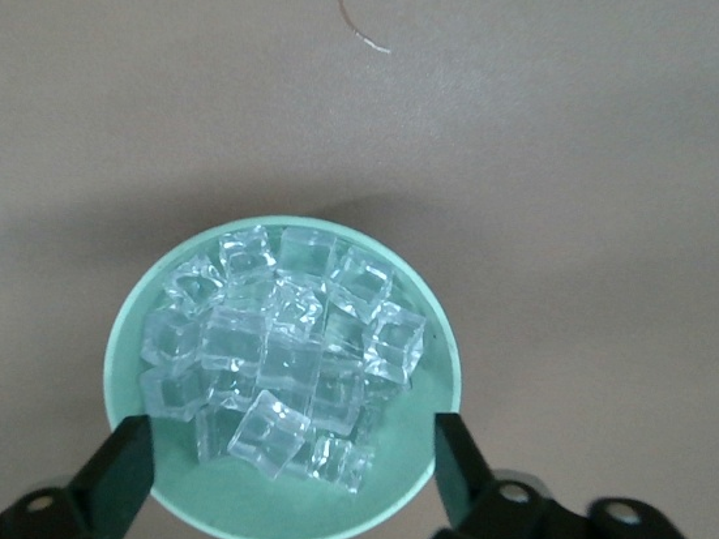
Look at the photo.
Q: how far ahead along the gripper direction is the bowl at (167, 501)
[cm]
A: 2.7cm
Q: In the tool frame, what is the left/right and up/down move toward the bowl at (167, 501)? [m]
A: Left 0.051m, then down 0.045m
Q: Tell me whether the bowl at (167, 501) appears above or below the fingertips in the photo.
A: Below
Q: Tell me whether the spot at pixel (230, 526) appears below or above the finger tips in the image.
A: Below
